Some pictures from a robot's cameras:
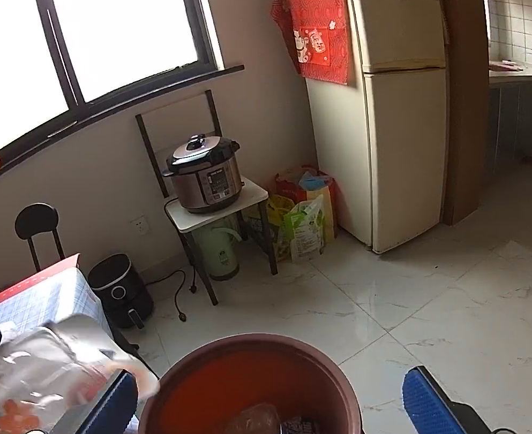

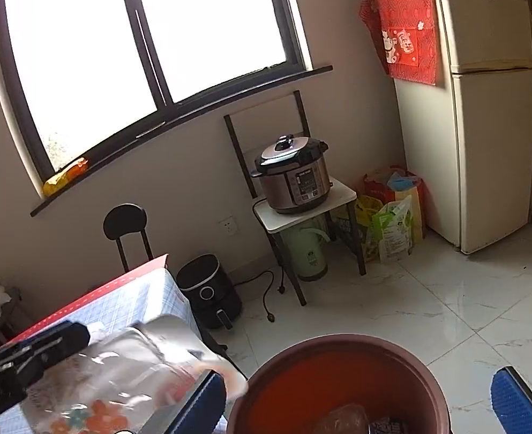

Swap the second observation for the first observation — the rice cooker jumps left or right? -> Left.
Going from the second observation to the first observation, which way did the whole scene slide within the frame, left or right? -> Left.
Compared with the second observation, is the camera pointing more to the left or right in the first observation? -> Right.
